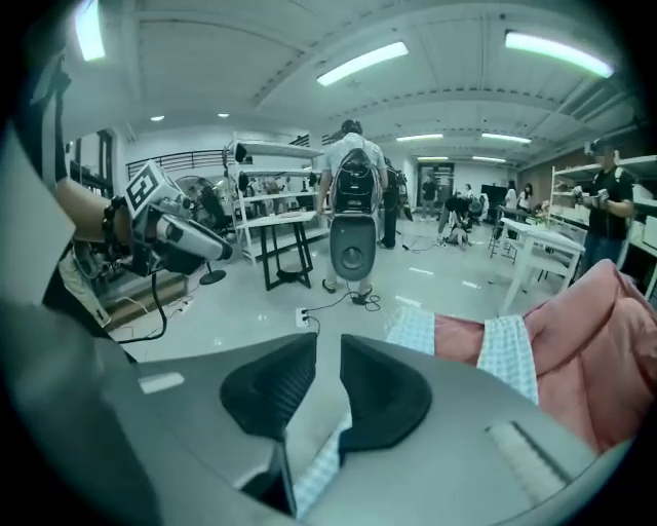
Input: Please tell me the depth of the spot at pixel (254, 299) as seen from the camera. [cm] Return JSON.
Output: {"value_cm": 154.8}
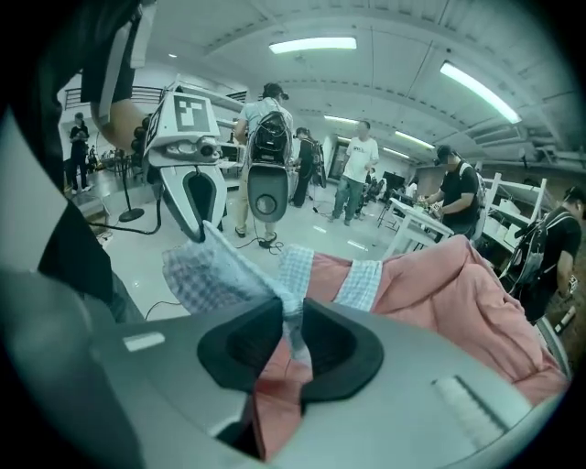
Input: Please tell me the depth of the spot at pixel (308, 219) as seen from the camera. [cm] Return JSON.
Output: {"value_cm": 240.1}
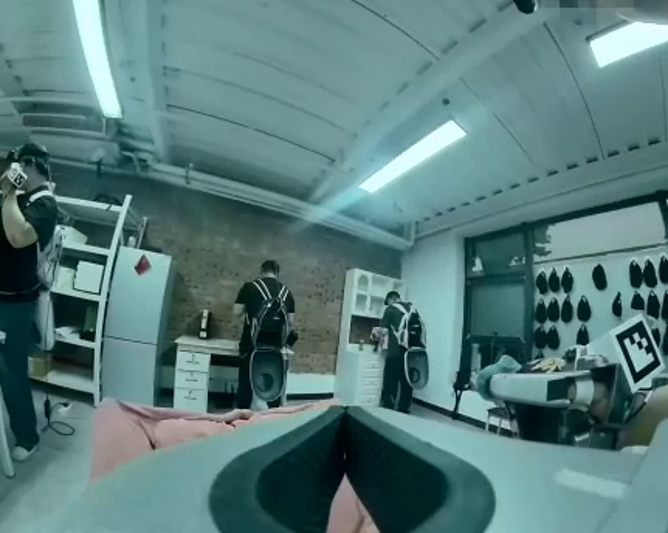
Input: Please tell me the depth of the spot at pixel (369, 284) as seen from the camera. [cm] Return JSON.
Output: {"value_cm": 331.4}
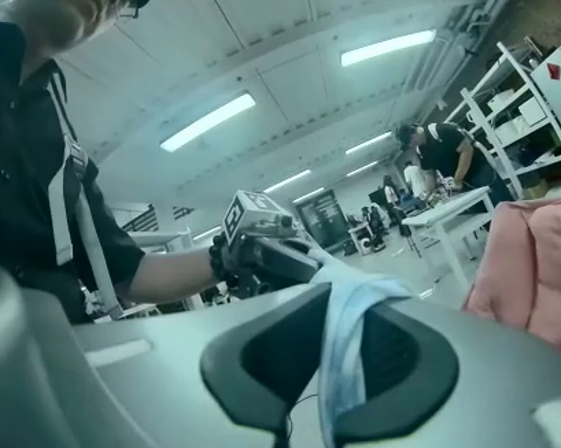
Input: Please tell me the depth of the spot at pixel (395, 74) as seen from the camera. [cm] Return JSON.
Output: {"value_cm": 238.7}
